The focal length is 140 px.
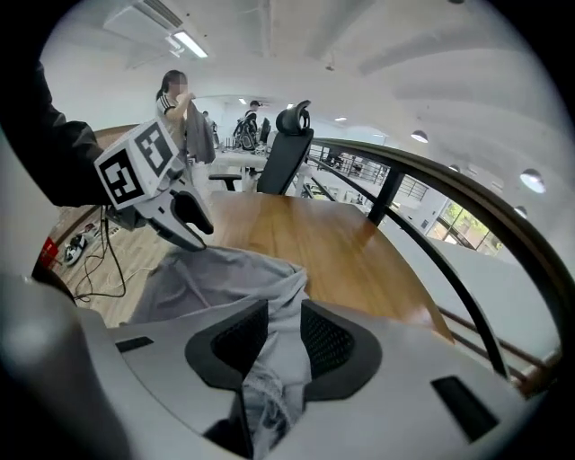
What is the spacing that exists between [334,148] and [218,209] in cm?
106.3

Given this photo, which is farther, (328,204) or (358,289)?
(328,204)

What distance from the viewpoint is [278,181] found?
0.68m

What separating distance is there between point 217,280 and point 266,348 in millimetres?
125

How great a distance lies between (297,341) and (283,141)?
2.971ft

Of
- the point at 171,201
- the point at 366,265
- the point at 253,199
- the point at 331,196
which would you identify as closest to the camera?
the point at 171,201

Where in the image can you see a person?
(179, 100)

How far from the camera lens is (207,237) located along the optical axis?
0.27m

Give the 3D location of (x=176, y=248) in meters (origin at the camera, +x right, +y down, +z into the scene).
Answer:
(-0.217, 0.030, 0.230)

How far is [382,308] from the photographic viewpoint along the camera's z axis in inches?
7.63

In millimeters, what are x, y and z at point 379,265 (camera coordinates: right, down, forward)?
(229, 76, 281)

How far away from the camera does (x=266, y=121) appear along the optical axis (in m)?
1.34

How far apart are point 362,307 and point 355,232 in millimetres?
242

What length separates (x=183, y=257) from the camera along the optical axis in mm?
219

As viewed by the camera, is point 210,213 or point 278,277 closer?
point 278,277

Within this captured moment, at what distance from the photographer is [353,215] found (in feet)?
1.57

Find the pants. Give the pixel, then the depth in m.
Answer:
[215,278], 0.202 m

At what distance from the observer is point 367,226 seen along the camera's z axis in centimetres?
42.5

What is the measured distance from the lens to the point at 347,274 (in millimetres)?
251
